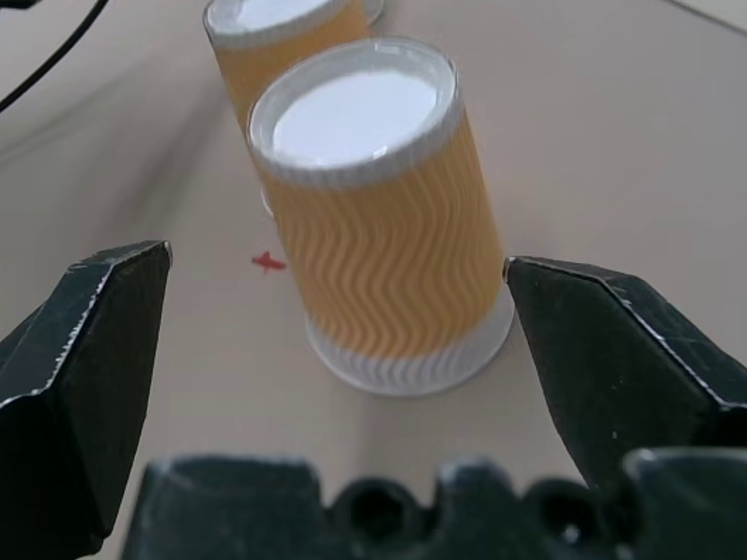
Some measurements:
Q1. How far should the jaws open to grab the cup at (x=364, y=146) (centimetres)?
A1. 5.5cm.

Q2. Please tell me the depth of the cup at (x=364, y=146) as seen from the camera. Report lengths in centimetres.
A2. 12.6cm.

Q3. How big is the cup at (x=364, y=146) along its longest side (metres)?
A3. 0.104m.

